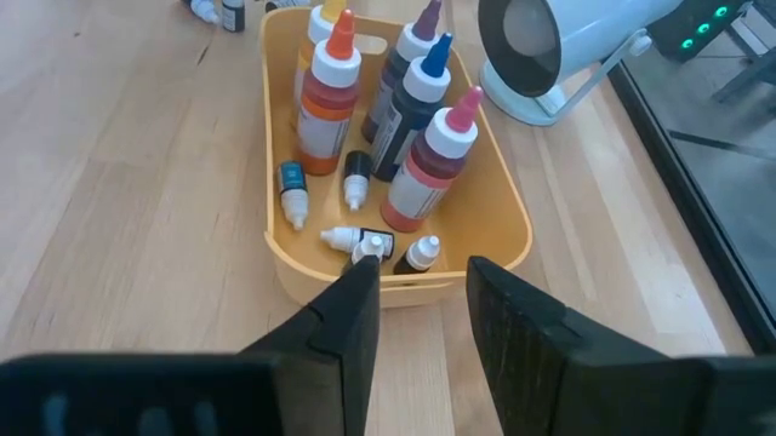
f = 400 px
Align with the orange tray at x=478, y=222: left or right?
right
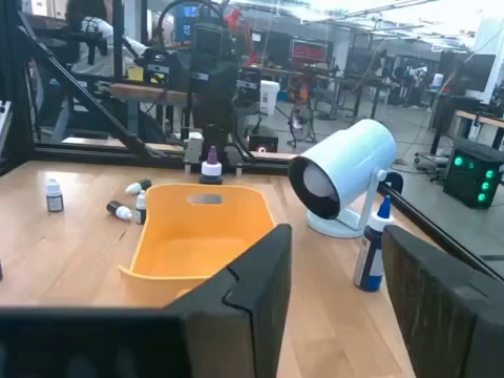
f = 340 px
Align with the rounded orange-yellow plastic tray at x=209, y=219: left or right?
left
